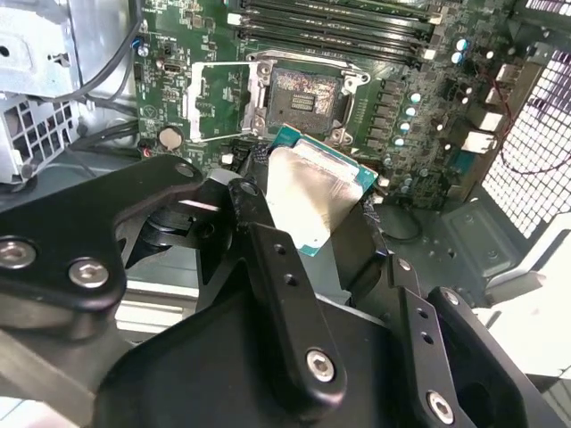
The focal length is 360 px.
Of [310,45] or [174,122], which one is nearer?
[310,45]

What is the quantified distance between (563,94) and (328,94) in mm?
162

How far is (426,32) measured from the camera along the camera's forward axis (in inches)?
10.39

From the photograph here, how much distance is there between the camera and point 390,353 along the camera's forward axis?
82 mm

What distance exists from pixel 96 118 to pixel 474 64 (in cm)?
33.4

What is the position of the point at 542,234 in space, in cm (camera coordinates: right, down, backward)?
(16.1, 1.4, -21.8)

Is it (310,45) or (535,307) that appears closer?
(535,307)

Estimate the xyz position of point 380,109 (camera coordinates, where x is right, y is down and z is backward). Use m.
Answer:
(0.082, -0.088, -0.300)

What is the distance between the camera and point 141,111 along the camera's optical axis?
1.024 feet

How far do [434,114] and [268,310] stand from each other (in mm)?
292

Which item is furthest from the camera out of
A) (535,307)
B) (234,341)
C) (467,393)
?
(535,307)

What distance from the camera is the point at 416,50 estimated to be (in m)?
0.27

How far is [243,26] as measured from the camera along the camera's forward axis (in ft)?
0.88

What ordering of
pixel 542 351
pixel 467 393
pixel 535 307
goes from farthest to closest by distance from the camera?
pixel 542 351, pixel 535 307, pixel 467 393

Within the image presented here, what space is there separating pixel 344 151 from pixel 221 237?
24.2 cm

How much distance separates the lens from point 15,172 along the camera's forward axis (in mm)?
259

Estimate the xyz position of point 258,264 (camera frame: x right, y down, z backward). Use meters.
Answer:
(-0.006, 0.012, -0.080)

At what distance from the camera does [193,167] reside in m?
0.11

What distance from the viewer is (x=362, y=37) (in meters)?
0.27

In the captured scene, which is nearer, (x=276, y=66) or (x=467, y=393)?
(x=467, y=393)

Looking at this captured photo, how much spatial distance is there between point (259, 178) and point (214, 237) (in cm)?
2.9

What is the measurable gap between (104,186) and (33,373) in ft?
0.13

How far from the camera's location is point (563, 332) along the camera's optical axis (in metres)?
0.25
